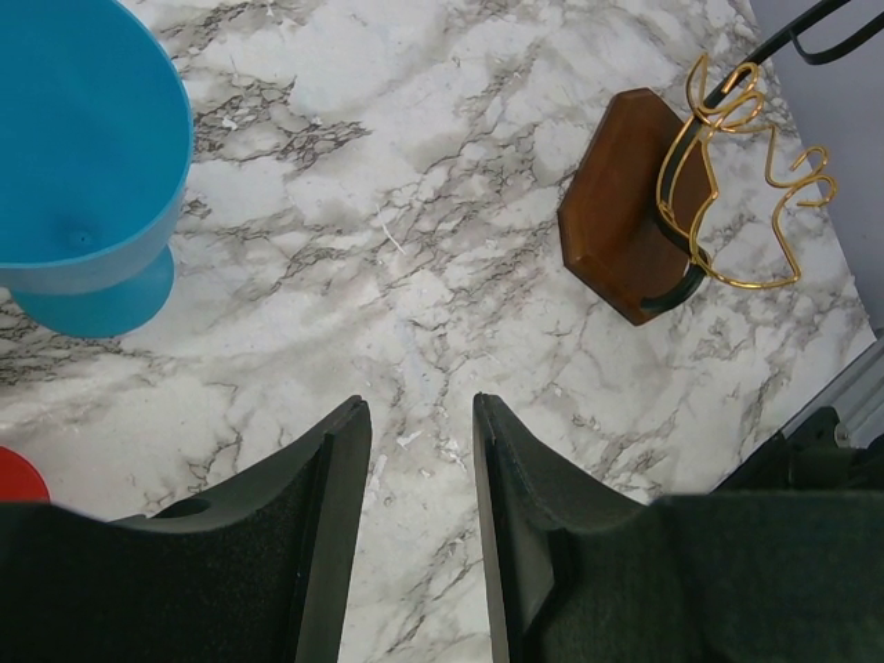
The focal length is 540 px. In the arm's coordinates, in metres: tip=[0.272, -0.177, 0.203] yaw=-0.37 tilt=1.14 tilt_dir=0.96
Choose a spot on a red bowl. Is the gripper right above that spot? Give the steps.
Red bowl: at (22, 484)
Spot straight below the gripper: (281, 430)
Offset right in the image ~ -0.118 m
Offset up in the image ~ -0.027 m
Image right, in the arm's axes = (cos(yaw), sin(yaw)) = (cos(-0.37), sin(-0.37)) = (0.932, -0.362)
Image up, in the arm's axes = (-sin(yaw), cos(yaw)) = (0.362, 0.932)
Move = offset right * image right + offset up * image up = -0.118 * (0.932, -0.362) + (-0.027) * (0.362, 0.932) = (-0.120, 0.018) m
New position = tip + move = (0.272, -0.177) + (-0.120, 0.018) = (0.152, -0.159) m
Distance to move = sqrt((-0.120)**2 + 0.018**2) = 0.121 m
Lined up (within 0.02 m)? 0.121 >= 0.02, so no
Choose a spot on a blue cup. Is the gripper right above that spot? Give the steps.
Blue cup: at (97, 125)
Spot straight below the gripper: (281, 430)
Offset right in the image ~ -0.094 m
Offset up in the image ~ 0.107 m
Image right, in the arm's axes = (cos(yaw), sin(yaw)) = (cos(-0.37), sin(-0.37)) = (0.932, -0.362)
Image up, in the arm's axes = (-sin(yaw), cos(yaw)) = (0.362, 0.932)
Move = offset right * image right + offset up * image up = -0.094 * (0.932, -0.362) + 0.107 * (0.362, 0.932) = (-0.049, 0.134) m
New position = tip + move = (0.272, -0.177) + (-0.049, 0.134) = (0.223, -0.043) m
Distance to move = sqrt((-0.049)**2 + 0.134**2) = 0.143 m
Lined up (within 0.02 m)? 0.143 >= 0.02, so no
